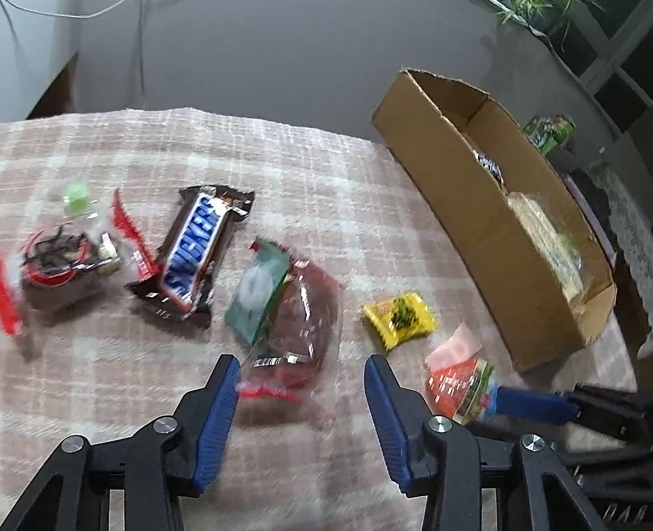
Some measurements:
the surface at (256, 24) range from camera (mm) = 456
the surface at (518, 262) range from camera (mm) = 188
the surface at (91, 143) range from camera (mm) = 158
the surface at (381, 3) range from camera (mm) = 450
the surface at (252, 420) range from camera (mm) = 128
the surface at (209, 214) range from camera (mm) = 147
